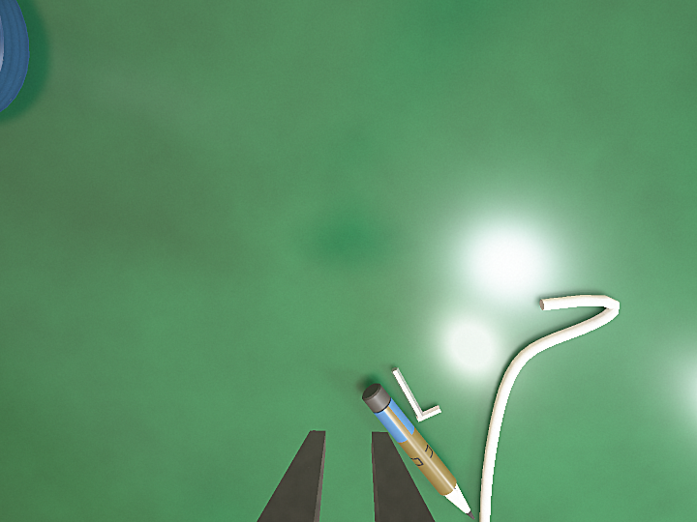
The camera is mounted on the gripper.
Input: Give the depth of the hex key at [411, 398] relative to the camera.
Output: 0.271 meters from the camera.
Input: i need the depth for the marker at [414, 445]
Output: It's 0.268 meters away.
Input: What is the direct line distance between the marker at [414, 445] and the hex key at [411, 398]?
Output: About 0.028 meters.
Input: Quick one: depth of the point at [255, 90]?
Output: 0.232 meters, roughly.
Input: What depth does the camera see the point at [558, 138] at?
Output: 0.235 meters from the camera.
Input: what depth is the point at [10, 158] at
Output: It's about 0.243 meters away.
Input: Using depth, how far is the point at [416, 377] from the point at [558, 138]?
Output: Somewhere around 0.163 meters.
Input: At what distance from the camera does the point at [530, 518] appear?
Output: I'd estimate 0.297 meters.
